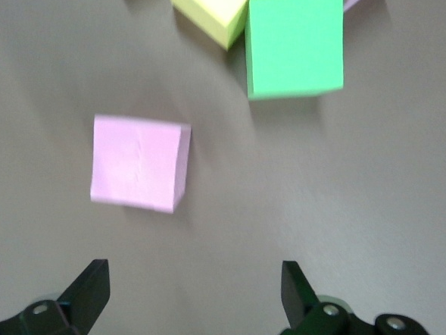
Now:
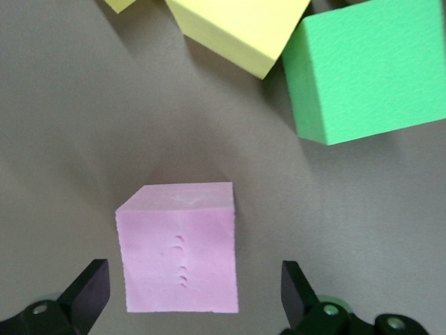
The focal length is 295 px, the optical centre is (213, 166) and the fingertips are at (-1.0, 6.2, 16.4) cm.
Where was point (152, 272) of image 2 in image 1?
[114, 168]
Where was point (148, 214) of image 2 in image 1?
[118, 123]
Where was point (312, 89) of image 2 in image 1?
[250, 53]
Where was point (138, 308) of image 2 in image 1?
[99, 194]
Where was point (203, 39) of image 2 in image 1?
[183, 8]
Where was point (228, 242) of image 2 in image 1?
[172, 154]
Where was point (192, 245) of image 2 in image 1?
[146, 153]
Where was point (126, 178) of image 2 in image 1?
[110, 109]
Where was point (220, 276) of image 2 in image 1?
[163, 179]
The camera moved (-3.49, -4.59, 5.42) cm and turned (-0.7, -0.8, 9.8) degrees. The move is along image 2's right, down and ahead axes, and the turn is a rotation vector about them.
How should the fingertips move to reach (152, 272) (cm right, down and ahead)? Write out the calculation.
In image 1: (114, 168)
Lens distortion: small
With the camera's turn undone = (114, 168) rotated by (0.7, 0.8, -9.8) degrees = (120, 181)
Shift in y = 181 − 272 = -91 px
Pixels from centre = 181 − 166 = 15 px
Depth = (focal length × move down − pixels from centre × move ahead) ÷ shift = (295 × (-4.59) − 15 × 5.42) ÷ (-91) = (-1354.05 − 81.3) ÷ (-91) = -1435.35 ÷ (-91) = 15.8 cm
Right of the camera = (x − centre x) × depth ÷ focal length = (152 − 213) × 15.8 ÷ 295 = -3.3 cm
Down from the camera = (y − centre y) × depth ÷ focal length = (272 − 166) × 15.8 ÷ 295 = 5.7 cm
From the fingertips = (right, down, depth) − fingertips = (-3.3, 5.7, 15.8) − (-1.0, 6.2, 16.4) = (-2.3, -0.5, -0.6) cm
Would the fingertips close on that exact spot? maybe
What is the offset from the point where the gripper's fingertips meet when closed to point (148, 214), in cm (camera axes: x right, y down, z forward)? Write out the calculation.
In image 1: (118, 123)
Lens distortion: small
With the camera's turn undone = (118, 123) rotated by (0.7, 0.8, -9.8) degrees = (116, 136)
Shift in y = 136 − 214 = -78 px
Pixels from centre = 136 − 166 = -30 px
Depth = (focal length × move down − pixels from centre × move ahead) ÷ shift = (295 × (-4.59) − (-30) × 5.42) ÷ (-78) = (-1354.05 − (-162.6)) ÷ (-78) = -1191.45 ÷ (-78) = 15.3 cm
Right of the camera = (x − centre x) × depth ÷ focal length = (148 − 213) × 15.3 ÷ 295 = -3.4 cm
Down from the camera = (y − centre y) × depth ÷ focal length = (214 − 166) × 15.3 ÷ 295 = 2.5 cm
From the fingertips = (right, down, depth) − fingertips = (-3.4, 2.5, 15.3) − (-1.0, 6.2, 16.4) = (-2.4, -3.7, -1.1) cm
Would the fingertips close on that exact spot? no
